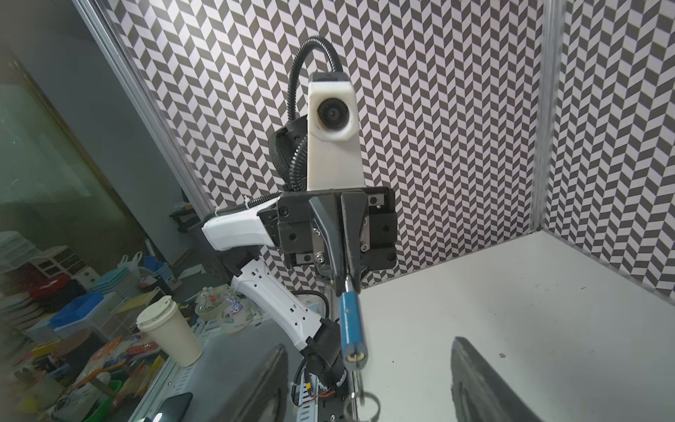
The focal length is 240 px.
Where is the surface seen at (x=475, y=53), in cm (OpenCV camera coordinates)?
(28.5, -40.3, 59.3)

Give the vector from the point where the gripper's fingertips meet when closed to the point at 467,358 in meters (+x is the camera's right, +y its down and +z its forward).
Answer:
(0.041, -0.003, -0.005)

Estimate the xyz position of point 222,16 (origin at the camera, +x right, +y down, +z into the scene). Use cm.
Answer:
(-30.1, -41.6, 50.2)

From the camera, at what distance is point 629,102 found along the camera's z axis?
0.498m

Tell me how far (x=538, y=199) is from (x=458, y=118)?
39.5 centimetres

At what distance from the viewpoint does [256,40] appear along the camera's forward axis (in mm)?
525

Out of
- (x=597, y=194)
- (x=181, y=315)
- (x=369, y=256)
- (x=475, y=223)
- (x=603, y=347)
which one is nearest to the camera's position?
(x=369, y=256)

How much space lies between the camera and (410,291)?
0.721 meters

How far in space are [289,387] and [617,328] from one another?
715 millimetres

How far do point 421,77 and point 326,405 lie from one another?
0.748 metres

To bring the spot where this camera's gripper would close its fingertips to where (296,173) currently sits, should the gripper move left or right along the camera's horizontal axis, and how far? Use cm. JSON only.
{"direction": "left", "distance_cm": 6.7}

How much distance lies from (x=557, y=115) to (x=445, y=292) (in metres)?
0.566

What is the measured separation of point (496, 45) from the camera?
592 millimetres

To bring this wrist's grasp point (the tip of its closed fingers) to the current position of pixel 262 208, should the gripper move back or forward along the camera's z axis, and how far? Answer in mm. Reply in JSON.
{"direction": "forward", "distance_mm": 255}

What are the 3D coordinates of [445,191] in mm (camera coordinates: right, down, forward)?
(257, -94, 732)

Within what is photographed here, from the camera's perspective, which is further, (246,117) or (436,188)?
(436,188)

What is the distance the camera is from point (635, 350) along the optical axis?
0.447 metres

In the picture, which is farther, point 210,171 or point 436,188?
point 436,188

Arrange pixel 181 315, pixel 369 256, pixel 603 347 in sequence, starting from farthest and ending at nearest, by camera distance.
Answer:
pixel 181 315, pixel 603 347, pixel 369 256

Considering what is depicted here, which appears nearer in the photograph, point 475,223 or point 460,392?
point 460,392

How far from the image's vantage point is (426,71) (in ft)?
1.942

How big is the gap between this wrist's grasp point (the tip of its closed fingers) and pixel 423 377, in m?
0.498

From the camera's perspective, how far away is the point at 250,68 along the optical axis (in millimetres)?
543

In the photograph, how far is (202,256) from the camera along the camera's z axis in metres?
0.436

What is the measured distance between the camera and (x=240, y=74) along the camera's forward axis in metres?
0.545

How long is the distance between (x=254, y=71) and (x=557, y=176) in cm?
87.6

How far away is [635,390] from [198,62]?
1041 mm
